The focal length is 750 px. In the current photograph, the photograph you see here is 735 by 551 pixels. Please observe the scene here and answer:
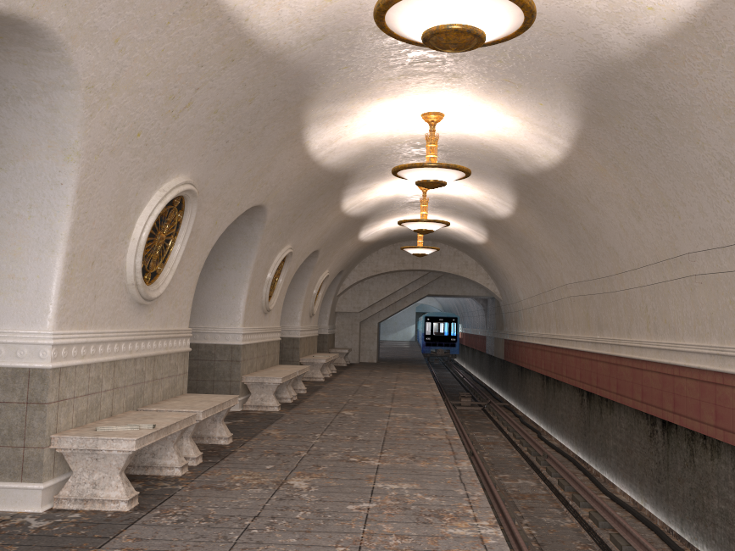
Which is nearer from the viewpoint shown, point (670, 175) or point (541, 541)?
point (670, 175)

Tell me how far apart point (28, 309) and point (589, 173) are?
660cm

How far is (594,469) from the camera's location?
40.8ft

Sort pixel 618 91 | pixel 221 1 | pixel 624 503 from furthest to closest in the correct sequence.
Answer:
pixel 624 503
pixel 618 91
pixel 221 1

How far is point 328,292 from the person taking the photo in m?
23.1

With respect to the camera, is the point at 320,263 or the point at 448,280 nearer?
the point at 320,263

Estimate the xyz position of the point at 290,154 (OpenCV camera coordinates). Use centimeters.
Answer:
(-93, -147, 911)

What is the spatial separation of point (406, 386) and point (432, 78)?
31.4 feet

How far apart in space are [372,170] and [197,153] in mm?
5707

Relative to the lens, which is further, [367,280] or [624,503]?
[367,280]

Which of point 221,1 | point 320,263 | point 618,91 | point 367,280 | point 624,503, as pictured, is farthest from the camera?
point 367,280

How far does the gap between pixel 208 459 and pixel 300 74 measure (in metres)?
3.77

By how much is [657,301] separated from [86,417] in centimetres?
662

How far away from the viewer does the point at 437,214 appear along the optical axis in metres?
17.9

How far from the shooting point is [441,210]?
1730 centimetres

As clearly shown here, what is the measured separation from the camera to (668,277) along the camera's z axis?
860 centimetres

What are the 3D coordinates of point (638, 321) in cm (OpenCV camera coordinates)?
(363, 62, 1000)

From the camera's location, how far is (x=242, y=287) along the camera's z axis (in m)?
11.3

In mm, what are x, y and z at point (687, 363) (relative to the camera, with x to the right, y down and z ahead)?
(3532, 969, 8246)

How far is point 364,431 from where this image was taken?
9.47 m

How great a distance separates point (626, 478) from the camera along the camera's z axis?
10846mm

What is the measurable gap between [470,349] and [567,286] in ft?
83.5

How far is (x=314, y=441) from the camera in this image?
28.1 feet
